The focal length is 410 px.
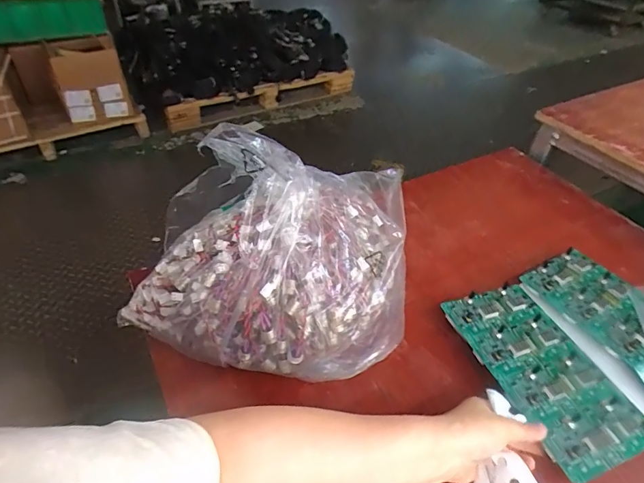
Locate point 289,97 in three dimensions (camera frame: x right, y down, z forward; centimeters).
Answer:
(-17.7, -77.8, 223.4)

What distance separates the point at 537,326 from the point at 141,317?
49.7 cm

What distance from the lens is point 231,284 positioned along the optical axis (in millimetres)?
427

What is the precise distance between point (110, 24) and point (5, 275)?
1238mm

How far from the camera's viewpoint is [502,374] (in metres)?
0.47

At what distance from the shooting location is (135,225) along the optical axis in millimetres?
1597

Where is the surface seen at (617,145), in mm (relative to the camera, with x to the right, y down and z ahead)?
(529, -172, 739)

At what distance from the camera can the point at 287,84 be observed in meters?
2.22

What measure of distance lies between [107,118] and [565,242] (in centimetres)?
185.0

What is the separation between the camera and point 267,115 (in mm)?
2228

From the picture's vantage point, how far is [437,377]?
506mm

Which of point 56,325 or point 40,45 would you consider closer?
point 56,325

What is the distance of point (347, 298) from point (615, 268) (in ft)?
1.59

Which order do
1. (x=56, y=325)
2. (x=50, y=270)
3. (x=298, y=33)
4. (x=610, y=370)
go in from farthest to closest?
(x=298, y=33)
(x=50, y=270)
(x=56, y=325)
(x=610, y=370)

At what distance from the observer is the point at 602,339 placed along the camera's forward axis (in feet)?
1.72

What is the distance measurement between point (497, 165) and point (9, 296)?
1.57 m

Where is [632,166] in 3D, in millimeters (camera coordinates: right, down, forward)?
(540, -130, 717)

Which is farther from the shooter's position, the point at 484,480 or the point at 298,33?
the point at 298,33

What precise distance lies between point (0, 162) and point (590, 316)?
6.843ft

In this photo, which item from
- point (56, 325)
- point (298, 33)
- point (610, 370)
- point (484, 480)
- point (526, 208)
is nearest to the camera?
point (484, 480)

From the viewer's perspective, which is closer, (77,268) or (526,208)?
(526,208)

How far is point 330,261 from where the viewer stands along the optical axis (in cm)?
42.5

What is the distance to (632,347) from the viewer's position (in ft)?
1.68
